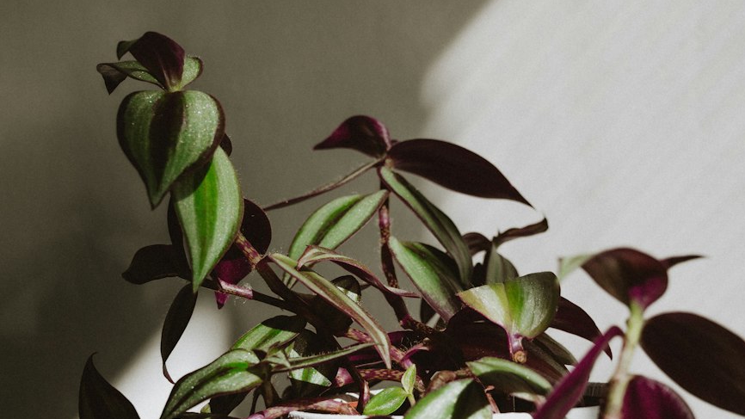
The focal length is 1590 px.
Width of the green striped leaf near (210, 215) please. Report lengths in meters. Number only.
0.023
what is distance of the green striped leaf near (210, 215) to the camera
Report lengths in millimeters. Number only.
558
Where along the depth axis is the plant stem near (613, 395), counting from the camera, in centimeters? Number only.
50.2
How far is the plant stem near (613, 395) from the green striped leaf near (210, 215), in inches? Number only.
6.3
